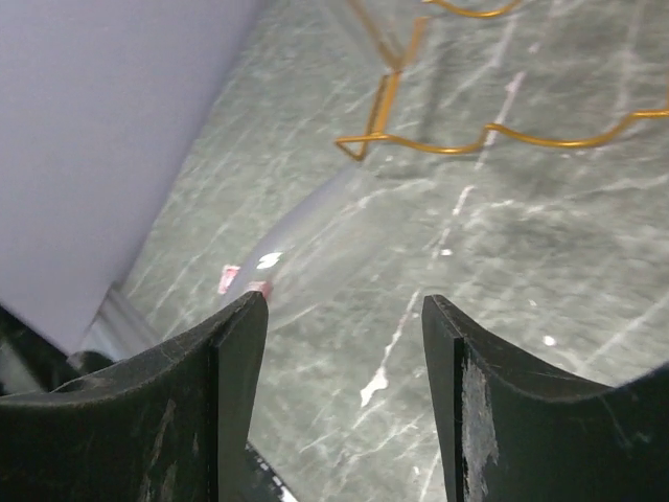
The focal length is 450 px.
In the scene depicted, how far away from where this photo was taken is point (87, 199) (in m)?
0.686

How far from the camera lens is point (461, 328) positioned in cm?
10.5

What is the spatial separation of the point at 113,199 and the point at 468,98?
55.0 cm

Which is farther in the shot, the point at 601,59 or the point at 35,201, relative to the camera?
the point at 35,201

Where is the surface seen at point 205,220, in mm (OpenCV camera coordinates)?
(-180, -43, 647)

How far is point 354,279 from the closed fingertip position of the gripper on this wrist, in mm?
292

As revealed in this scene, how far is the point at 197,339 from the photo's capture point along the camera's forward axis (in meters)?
0.103

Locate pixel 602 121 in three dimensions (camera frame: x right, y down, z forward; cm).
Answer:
(20.5, -9.9, 33.2)

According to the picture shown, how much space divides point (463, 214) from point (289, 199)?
230mm

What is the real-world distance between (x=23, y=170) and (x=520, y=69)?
2.058ft

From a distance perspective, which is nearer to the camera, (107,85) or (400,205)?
(400,205)

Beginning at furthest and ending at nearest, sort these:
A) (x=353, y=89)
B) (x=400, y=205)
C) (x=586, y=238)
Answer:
(x=353, y=89) → (x=400, y=205) → (x=586, y=238)

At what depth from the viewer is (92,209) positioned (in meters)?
0.694

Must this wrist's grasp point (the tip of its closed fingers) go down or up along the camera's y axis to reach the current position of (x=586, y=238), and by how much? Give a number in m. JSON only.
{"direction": "up", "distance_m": 0.027}

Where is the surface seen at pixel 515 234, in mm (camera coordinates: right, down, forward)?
(143, -13, 350)

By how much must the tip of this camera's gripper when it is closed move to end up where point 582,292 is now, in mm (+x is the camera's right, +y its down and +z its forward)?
(170, 11, 156)

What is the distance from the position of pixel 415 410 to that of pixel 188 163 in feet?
1.782

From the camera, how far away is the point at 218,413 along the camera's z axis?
0.101m

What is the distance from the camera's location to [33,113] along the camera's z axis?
0.613 metres

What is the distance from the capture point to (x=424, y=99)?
0.454 metres

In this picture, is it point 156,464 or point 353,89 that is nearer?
point 156,464

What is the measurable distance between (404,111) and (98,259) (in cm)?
53.1

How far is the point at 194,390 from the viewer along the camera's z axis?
8.8 cm

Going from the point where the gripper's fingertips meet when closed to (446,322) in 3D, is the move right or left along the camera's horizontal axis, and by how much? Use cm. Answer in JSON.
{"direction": "right", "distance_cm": 2.4}

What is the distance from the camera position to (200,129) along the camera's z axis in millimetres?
753

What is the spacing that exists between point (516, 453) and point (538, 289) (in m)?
0.295

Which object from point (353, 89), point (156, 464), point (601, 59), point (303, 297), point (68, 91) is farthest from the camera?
point (68, 91)
